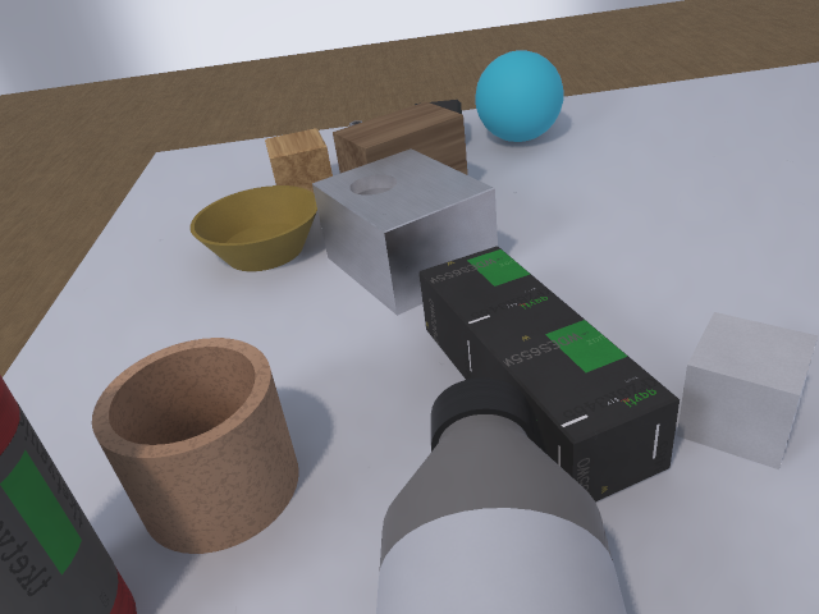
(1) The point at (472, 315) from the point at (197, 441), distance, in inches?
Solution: 4.1 inches.
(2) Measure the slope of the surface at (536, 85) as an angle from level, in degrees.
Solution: 61°.
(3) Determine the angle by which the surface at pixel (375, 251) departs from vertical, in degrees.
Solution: 0°.
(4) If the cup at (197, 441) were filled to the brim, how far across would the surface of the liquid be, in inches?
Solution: 1.7 inches.
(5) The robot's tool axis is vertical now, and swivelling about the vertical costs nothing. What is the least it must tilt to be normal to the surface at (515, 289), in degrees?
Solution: 0°.
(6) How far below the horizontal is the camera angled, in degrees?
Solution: 34°.
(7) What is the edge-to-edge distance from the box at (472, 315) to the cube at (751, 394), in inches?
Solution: 0.5 inches.
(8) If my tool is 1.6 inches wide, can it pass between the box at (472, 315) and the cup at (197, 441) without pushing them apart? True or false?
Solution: True.
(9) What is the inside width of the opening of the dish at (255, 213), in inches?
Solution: 2.5 inches.
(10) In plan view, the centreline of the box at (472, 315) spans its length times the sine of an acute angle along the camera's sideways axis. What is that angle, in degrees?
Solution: 18°.
